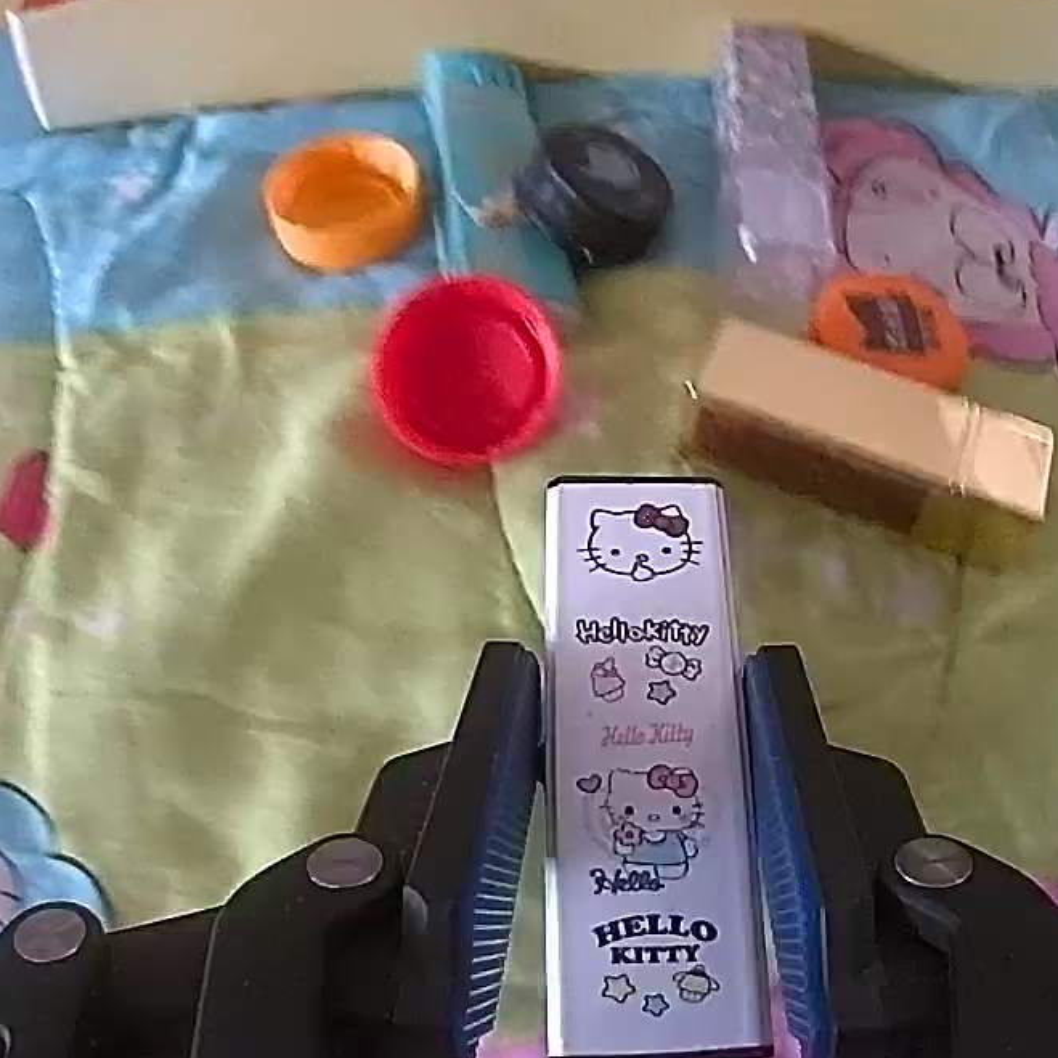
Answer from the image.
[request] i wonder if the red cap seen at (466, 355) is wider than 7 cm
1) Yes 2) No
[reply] 2
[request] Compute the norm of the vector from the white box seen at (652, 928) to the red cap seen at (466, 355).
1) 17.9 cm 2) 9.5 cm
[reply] 2
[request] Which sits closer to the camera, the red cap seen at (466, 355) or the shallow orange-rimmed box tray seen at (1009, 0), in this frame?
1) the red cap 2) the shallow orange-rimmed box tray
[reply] 1
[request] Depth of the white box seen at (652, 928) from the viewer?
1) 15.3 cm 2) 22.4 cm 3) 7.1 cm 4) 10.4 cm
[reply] 4
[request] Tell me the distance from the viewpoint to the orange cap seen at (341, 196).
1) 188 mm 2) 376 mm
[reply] 1
